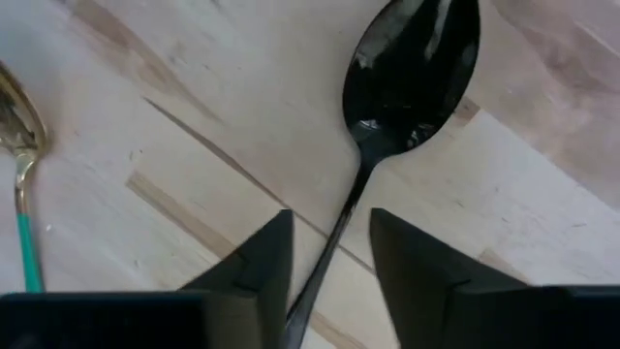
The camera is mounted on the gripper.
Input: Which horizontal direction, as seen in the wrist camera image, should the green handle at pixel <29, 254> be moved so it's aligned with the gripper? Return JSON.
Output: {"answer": "right"}
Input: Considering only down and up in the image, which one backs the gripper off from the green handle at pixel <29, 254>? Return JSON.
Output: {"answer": "up"}
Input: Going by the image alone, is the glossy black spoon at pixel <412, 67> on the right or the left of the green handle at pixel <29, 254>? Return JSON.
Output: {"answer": "right"}
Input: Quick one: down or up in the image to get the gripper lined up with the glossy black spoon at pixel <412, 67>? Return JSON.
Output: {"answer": "up"}
